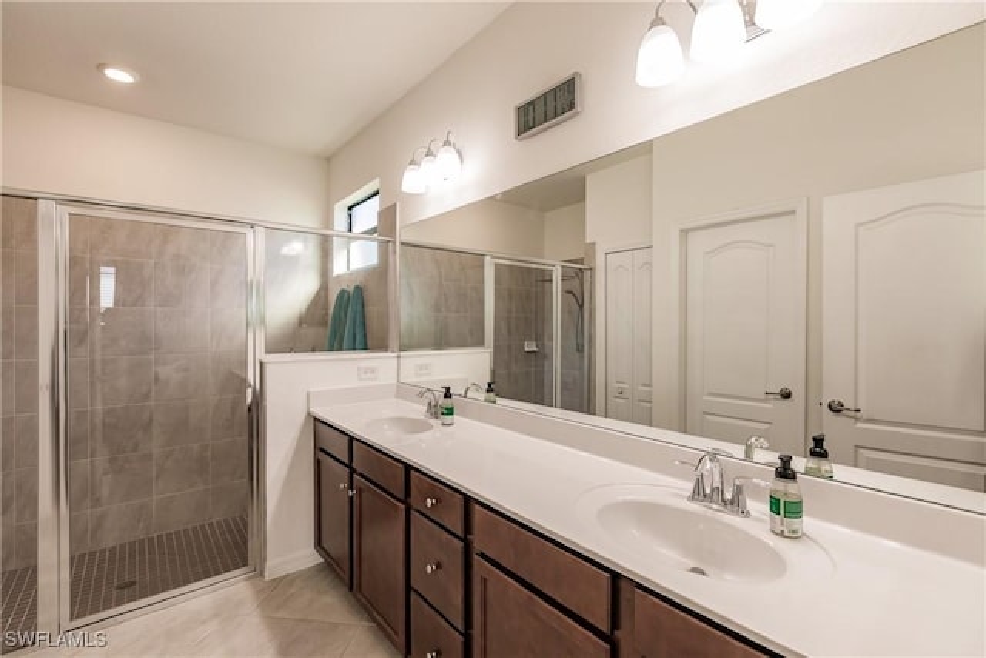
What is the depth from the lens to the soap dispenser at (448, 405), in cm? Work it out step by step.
Edges: (446, 386), (447, 425)
Real span across the line of sight ≈ 17.8 cm
Apparent span = √((447 - 446)² + (425 - 386)²) = 39 px
Focal length ≈ 440 px
Distance = focal length · real span / apparent span = 440 · 17.8 / 39 = 200.8 cm
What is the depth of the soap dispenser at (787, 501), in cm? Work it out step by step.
Edges: (785, 454), (785, 537)
Real span across the line of sight ≈ 17.6 cm
Apparent span = 537 - 454 = 83 px
Distance = focal length · real span / apparent span = 440 · 17.6 / 83 = 93.3 cm
